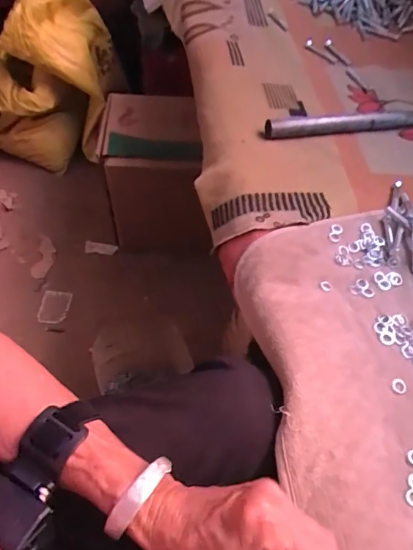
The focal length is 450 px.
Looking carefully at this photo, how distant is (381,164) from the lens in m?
0.538

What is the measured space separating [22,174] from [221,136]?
71.6cm

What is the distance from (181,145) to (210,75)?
174 mm

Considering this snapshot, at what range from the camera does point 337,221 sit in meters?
0.478

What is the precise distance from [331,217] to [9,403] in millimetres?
356

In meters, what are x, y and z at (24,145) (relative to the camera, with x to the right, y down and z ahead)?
(-0.433, -0.306, 1.077)

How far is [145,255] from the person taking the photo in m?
0.970

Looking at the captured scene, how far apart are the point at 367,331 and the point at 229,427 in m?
0.158

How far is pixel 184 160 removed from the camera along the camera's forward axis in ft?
2.593

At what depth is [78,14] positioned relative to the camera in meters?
0.984

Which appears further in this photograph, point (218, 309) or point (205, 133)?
point (218, 309)

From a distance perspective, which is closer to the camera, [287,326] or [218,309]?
[287,326]

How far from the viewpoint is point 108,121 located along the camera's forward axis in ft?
2.870

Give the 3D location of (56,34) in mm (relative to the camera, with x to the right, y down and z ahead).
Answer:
(-304, -488, 936)

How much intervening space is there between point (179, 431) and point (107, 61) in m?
0.937

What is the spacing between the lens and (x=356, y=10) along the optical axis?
715mm

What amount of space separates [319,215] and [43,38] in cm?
71.1

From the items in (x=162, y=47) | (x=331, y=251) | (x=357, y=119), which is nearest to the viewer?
(x=331, y=251)

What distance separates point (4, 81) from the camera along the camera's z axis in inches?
38.99

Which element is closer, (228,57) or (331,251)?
(331,251)

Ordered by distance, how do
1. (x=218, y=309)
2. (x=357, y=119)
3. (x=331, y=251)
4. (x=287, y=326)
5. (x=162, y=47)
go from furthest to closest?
1. (x=162, y=47)
2. (x=218, y=309)
3. (x=357, y=119)
4. (x=331, y=251)
5. (x=287, y=326)

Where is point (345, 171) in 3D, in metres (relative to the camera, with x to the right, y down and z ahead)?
(0.159, -0.117, 0.526)

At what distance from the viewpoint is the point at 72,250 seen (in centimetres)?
100.1
